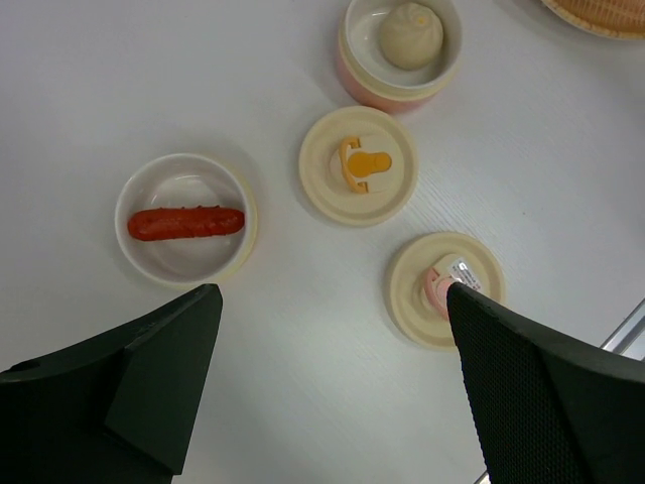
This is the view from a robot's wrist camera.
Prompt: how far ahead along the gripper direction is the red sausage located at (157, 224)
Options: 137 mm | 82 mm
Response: 137 mm

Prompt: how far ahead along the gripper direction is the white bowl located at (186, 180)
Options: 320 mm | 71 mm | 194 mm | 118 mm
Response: 194 mm

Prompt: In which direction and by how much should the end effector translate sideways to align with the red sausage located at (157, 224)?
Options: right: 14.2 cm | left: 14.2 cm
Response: left: 14.2 cm

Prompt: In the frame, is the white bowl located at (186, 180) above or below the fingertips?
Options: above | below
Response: above

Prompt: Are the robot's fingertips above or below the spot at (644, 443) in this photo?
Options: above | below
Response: above

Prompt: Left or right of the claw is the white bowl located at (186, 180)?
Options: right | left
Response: left

